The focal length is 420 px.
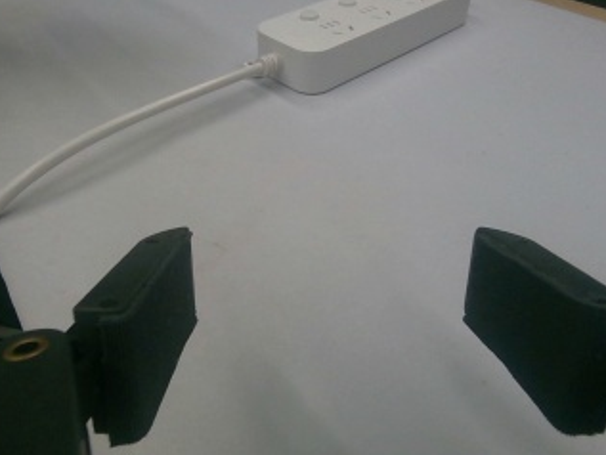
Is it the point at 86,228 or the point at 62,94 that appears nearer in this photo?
the point at 86,228

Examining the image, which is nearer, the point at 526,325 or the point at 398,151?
the point at 526,325

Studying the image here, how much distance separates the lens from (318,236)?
7.90 inches

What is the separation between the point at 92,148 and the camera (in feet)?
0.809

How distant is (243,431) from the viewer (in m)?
0.139

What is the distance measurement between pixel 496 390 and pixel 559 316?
0.088 meters

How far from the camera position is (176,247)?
0.284 feet

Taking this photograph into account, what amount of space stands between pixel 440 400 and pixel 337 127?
17.3 cm

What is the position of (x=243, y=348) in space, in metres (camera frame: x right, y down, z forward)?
(-0.023, 0.047, 0.160)

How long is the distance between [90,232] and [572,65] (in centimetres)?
35.3

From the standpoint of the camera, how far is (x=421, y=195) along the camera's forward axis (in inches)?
8.71

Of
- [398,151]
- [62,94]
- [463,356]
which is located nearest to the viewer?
[463,356]

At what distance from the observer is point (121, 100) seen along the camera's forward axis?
0.286 metres

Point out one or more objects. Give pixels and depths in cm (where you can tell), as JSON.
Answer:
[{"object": "cord", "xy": [69, 150]}, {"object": "strip", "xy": [362, 33], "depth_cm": 28.8}]

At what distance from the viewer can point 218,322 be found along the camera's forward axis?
16.8 cm

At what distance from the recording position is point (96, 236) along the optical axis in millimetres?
198

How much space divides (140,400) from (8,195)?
19.0 cm

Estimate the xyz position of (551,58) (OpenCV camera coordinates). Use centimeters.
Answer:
(19.2, -13.1, 32.9)
